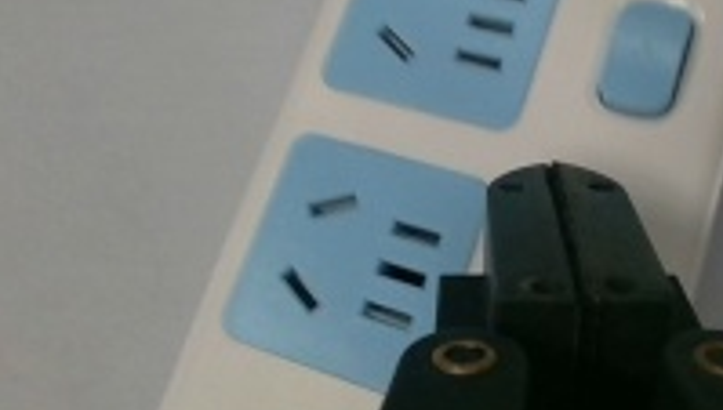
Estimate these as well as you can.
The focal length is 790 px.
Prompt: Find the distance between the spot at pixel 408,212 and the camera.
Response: Close to 11.9 centimetres.

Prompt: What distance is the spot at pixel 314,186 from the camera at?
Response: That's 12.5 centimetres.

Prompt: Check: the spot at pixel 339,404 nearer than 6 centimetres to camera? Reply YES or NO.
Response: NO

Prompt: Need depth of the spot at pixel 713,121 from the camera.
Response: That's 10.8 centimetres.

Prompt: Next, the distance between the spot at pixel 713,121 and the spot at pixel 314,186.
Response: It's about 6.1 centimetres.

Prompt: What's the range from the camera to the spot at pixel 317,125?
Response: About 12.8 centimetres.

